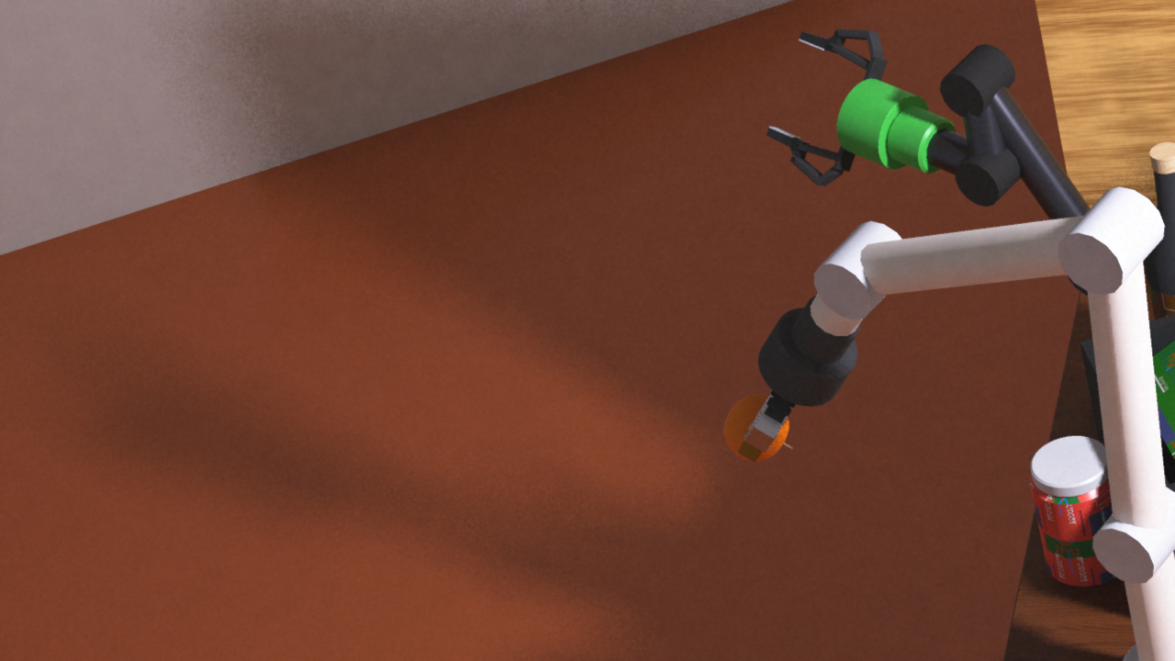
How much distance lies between the point at column 861, row 124 and the point at column 1105, row 517, point to point, in feet?
1.6
How much distance lies between the point at column 873, row 81 and the jar at column 1071, row 507, point to point, in feet?
1.7
How much distance lies between the point at column 730, row 26 and the point at column 874, row 47, point to point, in feet?
7.6
How much distance lies between the point at column 574, row 652 and the point at column 1010, row 50, point to point, in feet?
4.8
